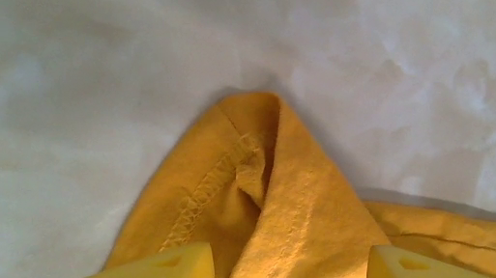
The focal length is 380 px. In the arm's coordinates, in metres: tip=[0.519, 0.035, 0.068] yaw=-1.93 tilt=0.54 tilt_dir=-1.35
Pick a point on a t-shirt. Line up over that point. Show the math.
T-shirt: pixel (276, 209)
Spot straight below the gripper: (240, 211)
Offset right in the image: about 0.009 m
Offset up in the image: about 0.002 m
Image right, in the arm's axes = (cos(yaw), sin(yaw)) = (cos(-1.93), sin(-1.93)) = (-0.352, -0.936)
Image up, in the arm's axes = (-sin(yaw), cos(yaw)) = (0.936, -0.352)
Move = offset right * image right + offset up * image up = 0.009 * (-0.352, -0.936) + 0.002 * (0.936, -0.352) = (-0.001, -0.009) m
Target = tip + move = (0.519, 0.035) + (-0.001, -0.009) = (0.518, 0.026) m
Length of the move = sqrt((-0.001)^2 + (-0.009)^2) = 0.009 m
Lined up already (within 0.02 m)? 0.009 < 0.02, so yes
